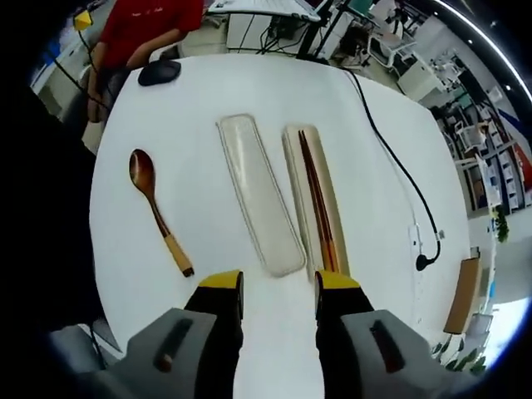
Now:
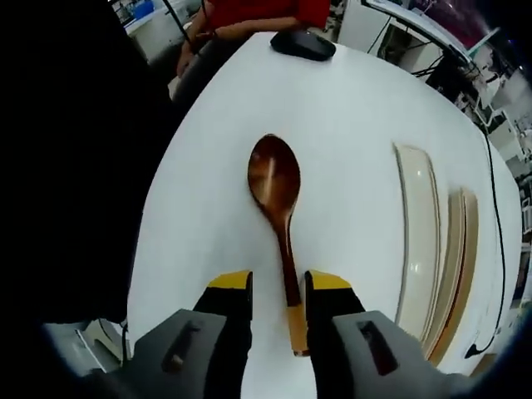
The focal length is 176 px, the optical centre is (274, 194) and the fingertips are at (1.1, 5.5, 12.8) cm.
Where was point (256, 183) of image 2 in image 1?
[133, 177]
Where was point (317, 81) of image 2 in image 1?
[168, 97]
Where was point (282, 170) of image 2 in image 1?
[146, 167]
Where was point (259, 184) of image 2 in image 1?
[136, 178]
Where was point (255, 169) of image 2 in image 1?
[131, 170]
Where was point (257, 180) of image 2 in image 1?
[133, 176]
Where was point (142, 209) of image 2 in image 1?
[90, 231]
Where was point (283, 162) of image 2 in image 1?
[144, 162]
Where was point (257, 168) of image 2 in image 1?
[132, 169]
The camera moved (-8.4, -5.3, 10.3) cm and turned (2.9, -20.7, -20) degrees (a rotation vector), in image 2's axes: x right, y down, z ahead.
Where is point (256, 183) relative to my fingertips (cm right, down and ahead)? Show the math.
Match in image 1: (133, 177)
Lens distortion: too large to triangulate
Estimated depth ≈ 13.4 cm
Right of the camera = (x - centre x) · depth / focal length = (256 - 274) · 13.4 / 176 = -1.4 cm
Down from the camera = (y - centre y) · depth / focal length = (183 - 194) · 13.4 / 176 = -0.8 cm
From the fingertips = (right, down, depth) - fingertips = (-1.4, -0.8, 13.4) - (1.1, 5.5, 12.8) = (-2.5, -6.3, 0.6) cm
Is that point where the fingertips would close? no
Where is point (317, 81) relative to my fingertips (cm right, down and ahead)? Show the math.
Match in image 1: (168, 97)
Lens distortion: too large to triangulate
Estimated depth ≈ 18.1 cm
Right of the camera ≈ 5.3 cm
Down from the camera ≈ -14.0 cm
From the fingertips = (right, down, depth) - fingertips = (5.3, -14.0, 18.1) - (1.1, 5.5, 12.8) = (4.2, -19.5, 5.3) cm
Is that point where the fingertips would close? no
